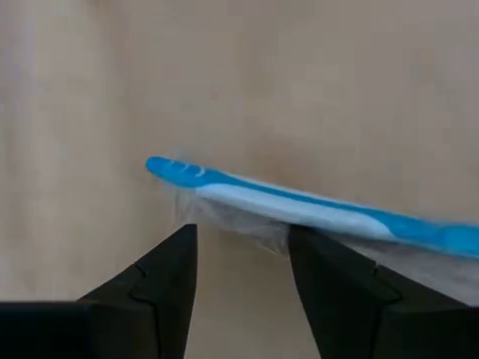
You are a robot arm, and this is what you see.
In gripper terms, how much left/right and up/down until the tool tip points at the blue toothbrush at (321, 211)?
Right 22mm, then up 13mm
